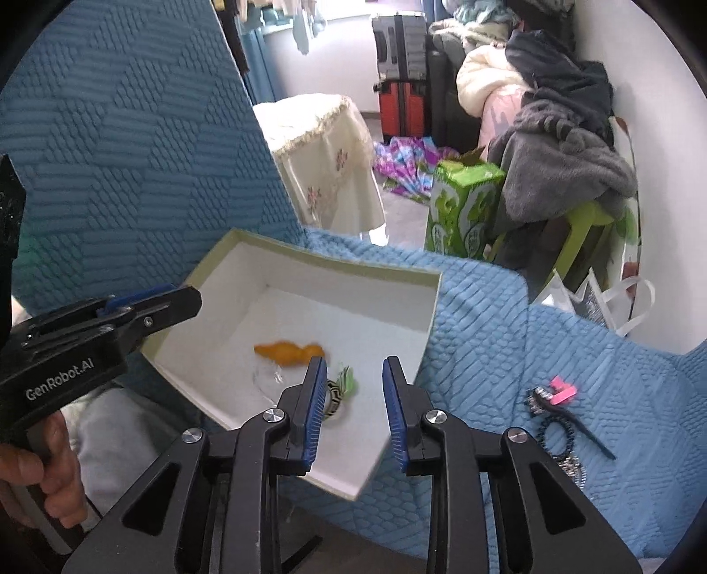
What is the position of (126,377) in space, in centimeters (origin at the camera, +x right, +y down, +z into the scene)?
(-22.8, 8.5, 19.5)

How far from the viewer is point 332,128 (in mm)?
510

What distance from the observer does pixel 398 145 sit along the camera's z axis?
1201 mm

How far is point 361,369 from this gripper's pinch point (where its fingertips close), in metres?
0.16

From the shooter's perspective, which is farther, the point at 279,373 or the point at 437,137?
the point at 437,137

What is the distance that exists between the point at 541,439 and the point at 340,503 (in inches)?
8.39

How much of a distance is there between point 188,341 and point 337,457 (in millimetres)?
200

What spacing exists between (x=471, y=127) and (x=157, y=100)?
4.130 ft

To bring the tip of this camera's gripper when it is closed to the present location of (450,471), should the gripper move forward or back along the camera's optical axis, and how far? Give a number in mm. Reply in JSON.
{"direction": "back", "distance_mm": 76}

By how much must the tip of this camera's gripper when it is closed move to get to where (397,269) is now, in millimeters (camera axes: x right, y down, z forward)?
(36, -57, 89)

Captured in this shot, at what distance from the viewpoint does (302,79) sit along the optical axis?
165.2 cm

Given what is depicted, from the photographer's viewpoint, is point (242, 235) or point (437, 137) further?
point (437, 137)

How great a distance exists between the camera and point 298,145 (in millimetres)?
425

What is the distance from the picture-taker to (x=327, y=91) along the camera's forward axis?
1.72 metres

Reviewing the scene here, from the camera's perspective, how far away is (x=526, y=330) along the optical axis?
273 mm

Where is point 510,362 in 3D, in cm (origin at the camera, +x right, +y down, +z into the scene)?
(17.7, 7.5, 25.6)

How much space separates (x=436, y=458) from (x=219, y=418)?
0.562ft

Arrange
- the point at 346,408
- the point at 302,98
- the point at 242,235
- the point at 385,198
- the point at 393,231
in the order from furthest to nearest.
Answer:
the point at 385,198 > the point at 393,231 > the point at 302,98 > the point at 242,235 > the point at 346,408

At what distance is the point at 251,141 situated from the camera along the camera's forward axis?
287mm

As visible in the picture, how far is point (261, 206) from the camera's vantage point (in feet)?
1.11

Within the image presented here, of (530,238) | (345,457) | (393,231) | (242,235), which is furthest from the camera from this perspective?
(393,231)

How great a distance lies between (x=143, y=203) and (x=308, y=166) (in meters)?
0.34

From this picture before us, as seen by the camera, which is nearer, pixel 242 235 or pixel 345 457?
pixel 345 457

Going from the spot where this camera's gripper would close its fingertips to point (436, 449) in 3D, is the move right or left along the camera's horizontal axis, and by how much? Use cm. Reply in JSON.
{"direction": "right", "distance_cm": 2.3}

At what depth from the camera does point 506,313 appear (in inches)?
11.45

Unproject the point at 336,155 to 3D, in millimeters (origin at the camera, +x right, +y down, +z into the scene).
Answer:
(-32, -315, 559)

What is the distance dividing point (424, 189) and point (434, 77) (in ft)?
1.93
